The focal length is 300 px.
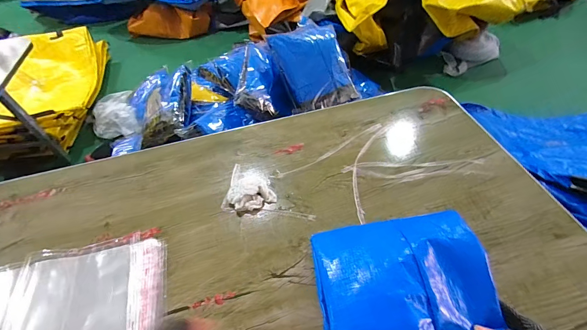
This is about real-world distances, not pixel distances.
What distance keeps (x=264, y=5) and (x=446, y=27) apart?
86.9 centimetres

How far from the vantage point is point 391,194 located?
0.587 metres

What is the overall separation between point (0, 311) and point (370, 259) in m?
0.574

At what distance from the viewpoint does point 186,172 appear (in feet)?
2.133

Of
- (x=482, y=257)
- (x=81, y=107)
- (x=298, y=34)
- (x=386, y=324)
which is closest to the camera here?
(x=386, y=324)

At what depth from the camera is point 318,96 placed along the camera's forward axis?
3.318 ft

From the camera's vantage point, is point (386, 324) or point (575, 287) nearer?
point (386, 324)

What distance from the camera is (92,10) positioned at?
2030 millimetres

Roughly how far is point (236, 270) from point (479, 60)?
1726 mm

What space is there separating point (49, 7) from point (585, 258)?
8.933ft

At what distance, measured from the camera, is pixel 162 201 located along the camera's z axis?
60.6cm

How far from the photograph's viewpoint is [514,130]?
1.094 meters

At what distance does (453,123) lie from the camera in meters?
0.704

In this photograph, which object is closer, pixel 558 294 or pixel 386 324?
pixel 386 324

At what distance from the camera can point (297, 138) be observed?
27.45 inches

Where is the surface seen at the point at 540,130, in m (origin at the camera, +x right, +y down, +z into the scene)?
(0.886, -0.124, 1.106)

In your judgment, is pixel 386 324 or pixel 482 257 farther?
pixel 482 257

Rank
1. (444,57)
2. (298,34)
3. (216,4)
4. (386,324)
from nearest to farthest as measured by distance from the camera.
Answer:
1. (386,324)
2. (298,34)
3. (444,57)
4. (216,4)

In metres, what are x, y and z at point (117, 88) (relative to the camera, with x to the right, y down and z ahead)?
(-0.967, -0.417, 1.651)

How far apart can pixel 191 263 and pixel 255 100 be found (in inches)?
22.96

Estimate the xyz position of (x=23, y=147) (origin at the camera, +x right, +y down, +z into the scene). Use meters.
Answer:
(-1.204, -0.078, 1.328)

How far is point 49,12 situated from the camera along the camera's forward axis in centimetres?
194.8

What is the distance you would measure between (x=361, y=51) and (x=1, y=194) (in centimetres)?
140.2
